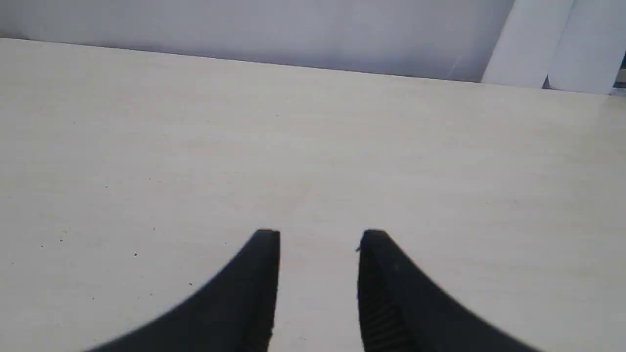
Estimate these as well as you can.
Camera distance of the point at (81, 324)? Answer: Close to 28.0 centimetres.
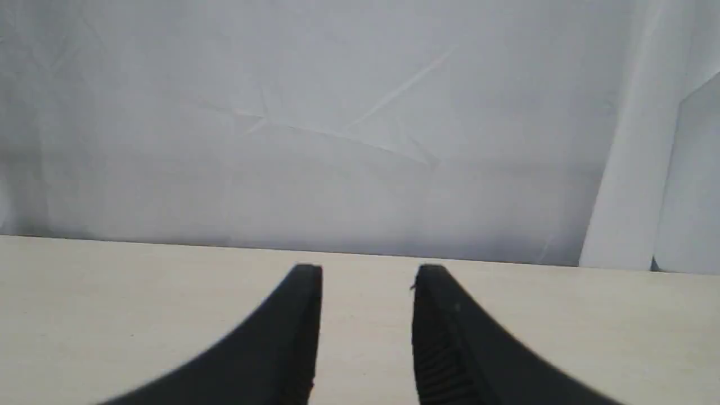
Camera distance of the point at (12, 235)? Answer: Close to 76.1 centimetres.
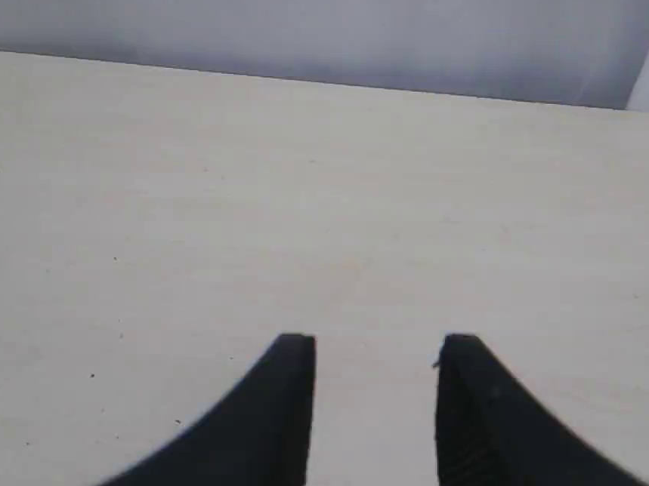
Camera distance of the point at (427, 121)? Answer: Close to 61.5 centimetres.
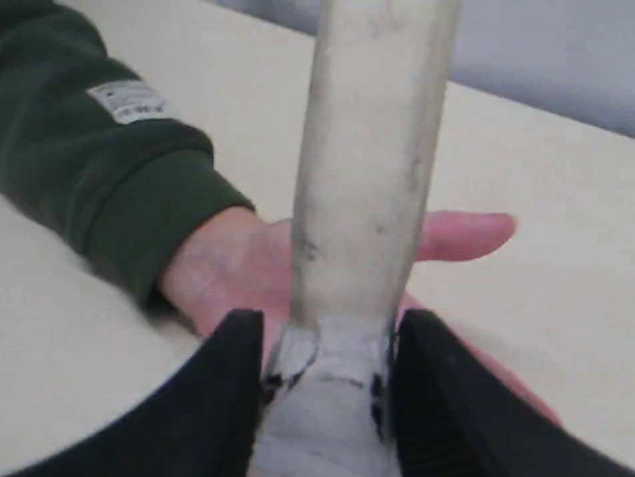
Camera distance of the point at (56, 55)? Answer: Close to 35.6 centimetres.
